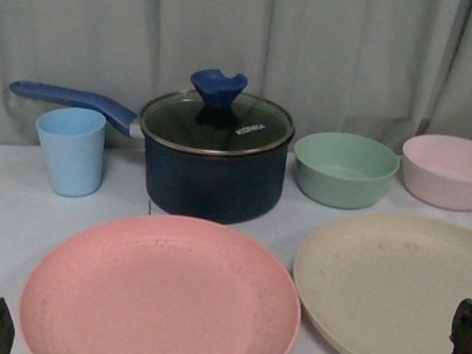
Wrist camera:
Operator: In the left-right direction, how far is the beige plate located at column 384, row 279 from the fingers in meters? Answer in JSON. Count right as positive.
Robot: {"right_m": 0.189}
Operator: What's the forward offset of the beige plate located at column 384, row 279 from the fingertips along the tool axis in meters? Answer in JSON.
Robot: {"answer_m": 0.315}
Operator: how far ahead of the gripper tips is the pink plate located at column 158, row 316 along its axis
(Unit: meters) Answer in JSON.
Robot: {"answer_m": 0.270}
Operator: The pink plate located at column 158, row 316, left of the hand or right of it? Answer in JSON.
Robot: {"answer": "left"}
